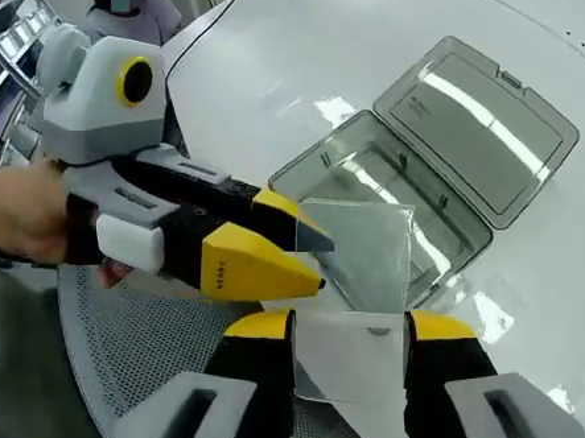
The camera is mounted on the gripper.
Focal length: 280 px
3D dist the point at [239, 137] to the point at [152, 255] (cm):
29
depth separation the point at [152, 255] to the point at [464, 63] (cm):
11
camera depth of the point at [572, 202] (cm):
17
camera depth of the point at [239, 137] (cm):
35
